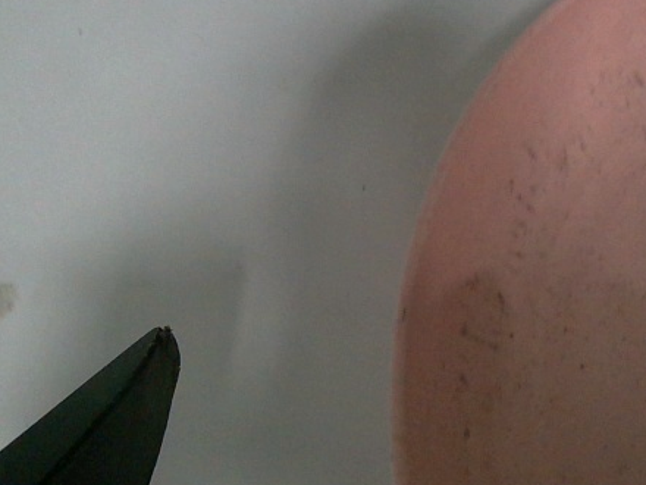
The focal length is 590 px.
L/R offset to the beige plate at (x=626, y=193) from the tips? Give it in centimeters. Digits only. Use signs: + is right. 5.6
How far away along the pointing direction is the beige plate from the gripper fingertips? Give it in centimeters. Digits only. 4.4
